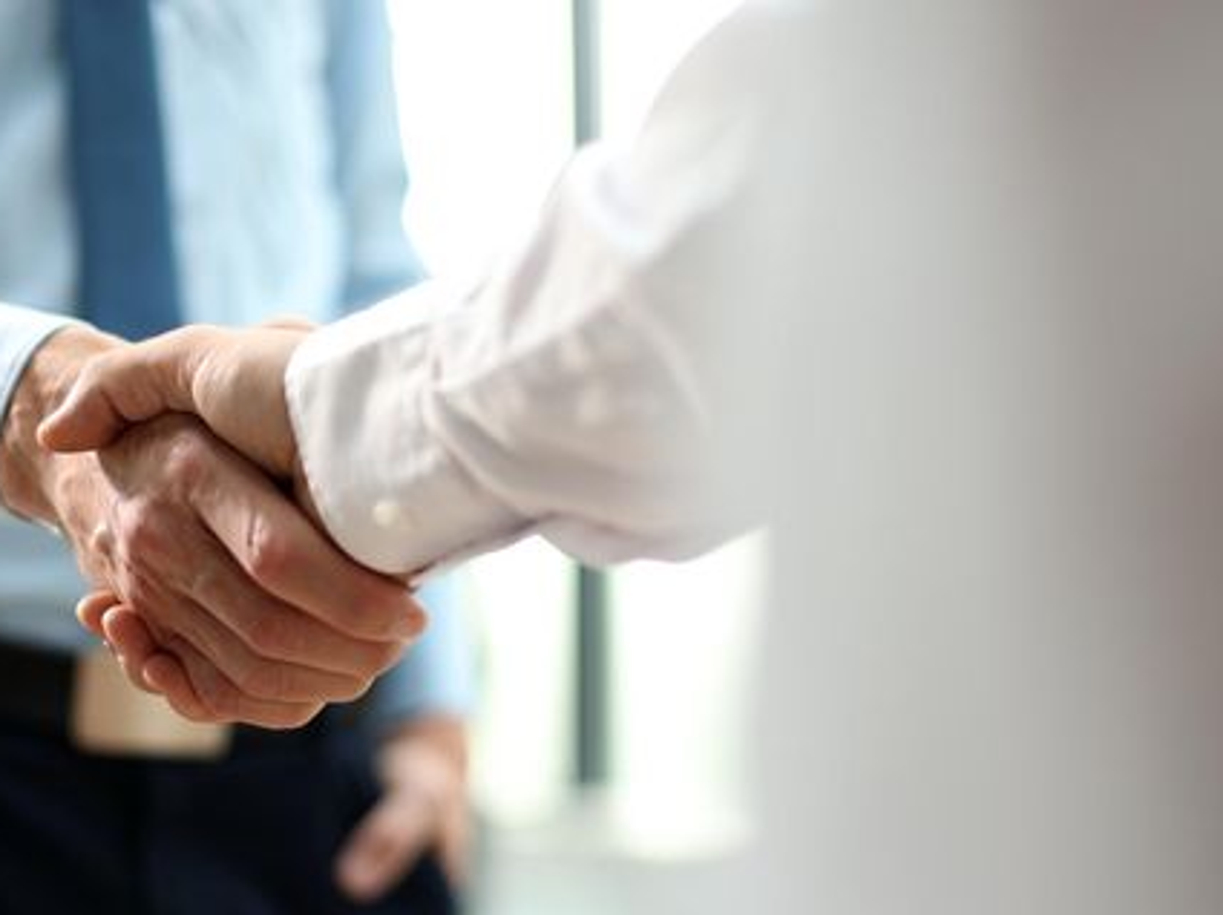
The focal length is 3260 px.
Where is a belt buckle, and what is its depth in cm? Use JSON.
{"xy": [133, 717], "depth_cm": 140.5}
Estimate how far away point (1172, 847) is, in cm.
79.0
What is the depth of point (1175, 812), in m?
0.790
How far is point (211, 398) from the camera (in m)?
1.168
